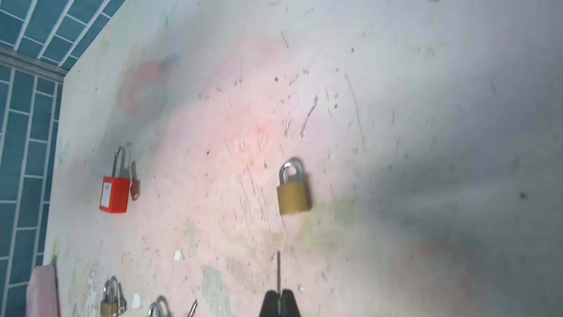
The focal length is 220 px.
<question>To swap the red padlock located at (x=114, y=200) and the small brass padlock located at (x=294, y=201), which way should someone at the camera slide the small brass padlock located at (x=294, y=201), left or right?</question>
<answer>left</answer>
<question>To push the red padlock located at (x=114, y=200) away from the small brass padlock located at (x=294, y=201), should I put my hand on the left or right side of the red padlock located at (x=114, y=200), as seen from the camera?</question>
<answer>right</answer>
